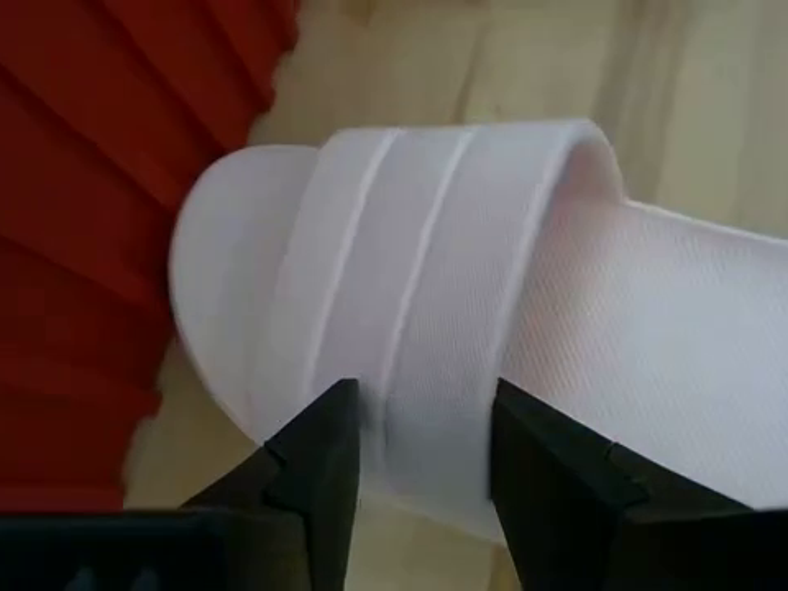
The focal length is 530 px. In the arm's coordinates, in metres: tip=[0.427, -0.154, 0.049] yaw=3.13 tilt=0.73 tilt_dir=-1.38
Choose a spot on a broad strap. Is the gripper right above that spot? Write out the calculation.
Broad strap: pixel (393, 247)
Where the gripper would land: (412, 392)
Gap right in the picture ≈ -0.002 m
Gap up in the picture ≈ 0.029 m
Picture right, in the arm's axes = (cos(yaw), sin(yaw)) = (cos(3.13), sin(3.13)) = (-1.000, 0.012)
Picture up, in the arm's axes = (-sin(yaw), cos(yaw)) = (-0.012, -1.000)
Move = gap right × picture right + gap up × picture up = -0.002 × (-1.000, 0.012) + 0.029 × (-0.012, -1.000) = (0.002, -0.029) m
Target = tip + move = (0.427, -0.154) + (0.002, -0.029) = (0.429, -0.183) m
Distance to move = √(0.002² + (-0.029)²) = 0.029 m
Lined up (within 0.02 m)? 0.029 ≥ 0.02, so no
